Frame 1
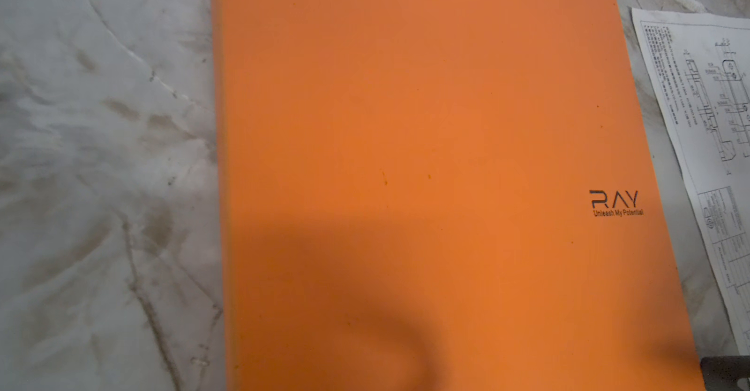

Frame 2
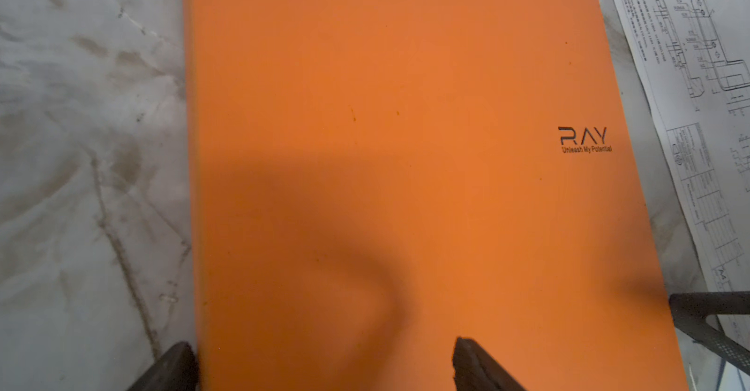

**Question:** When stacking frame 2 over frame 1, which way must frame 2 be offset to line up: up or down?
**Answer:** down

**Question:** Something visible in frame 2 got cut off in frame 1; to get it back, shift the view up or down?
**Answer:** down

